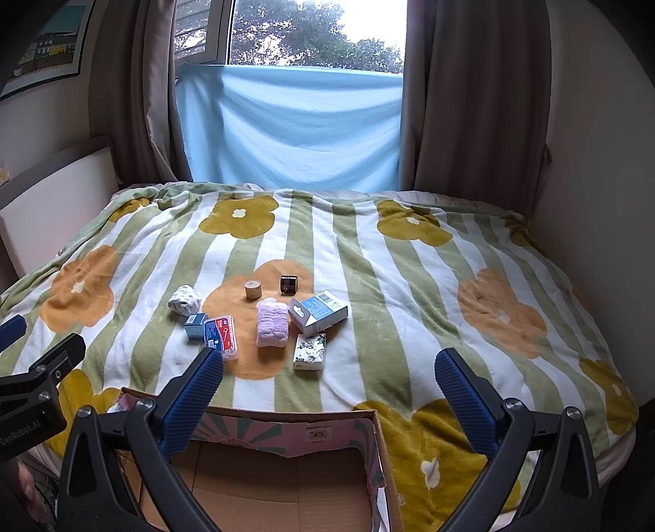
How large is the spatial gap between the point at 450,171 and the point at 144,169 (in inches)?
43.36

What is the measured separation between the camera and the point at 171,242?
0.400 metres

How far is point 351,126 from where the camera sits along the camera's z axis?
705 millimetres

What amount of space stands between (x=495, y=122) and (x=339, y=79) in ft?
1.698

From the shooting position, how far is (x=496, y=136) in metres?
0.581

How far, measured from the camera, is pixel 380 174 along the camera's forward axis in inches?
30.80

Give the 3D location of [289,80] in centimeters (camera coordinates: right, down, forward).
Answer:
(-12.1, -63.3, 61.3)

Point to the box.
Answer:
[286,479]

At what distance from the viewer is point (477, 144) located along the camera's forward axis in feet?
1.982

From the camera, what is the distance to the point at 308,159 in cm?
77.1

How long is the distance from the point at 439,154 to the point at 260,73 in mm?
633

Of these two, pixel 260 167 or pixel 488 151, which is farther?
pixel 260 167

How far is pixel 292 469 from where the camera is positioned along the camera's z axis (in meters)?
0.188

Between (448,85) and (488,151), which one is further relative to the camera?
(488,151)

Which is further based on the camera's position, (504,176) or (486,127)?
(504,176)

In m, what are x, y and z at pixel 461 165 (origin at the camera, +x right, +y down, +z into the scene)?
(0.434, -0.363, 0.666)

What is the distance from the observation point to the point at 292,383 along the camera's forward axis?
0.237m

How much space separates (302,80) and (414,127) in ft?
1.258

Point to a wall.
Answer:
(593, 184)
